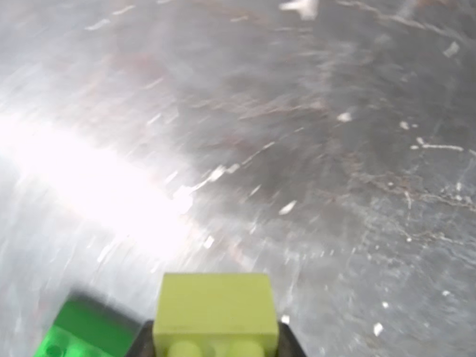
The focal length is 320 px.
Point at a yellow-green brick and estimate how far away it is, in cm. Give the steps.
Pixel: (216, 324)
Opposite edges: (155, 348), (275, 348)
Apparent size = 275 − 155 = 120 px
True size ≈ 3.0 cm
Distance from the camera = focal length × true size / apparent size = 320 × 3.0 / 120 = 8.0 cm
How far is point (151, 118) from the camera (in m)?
0.136
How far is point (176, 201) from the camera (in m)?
0.147
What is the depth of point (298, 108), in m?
0.135
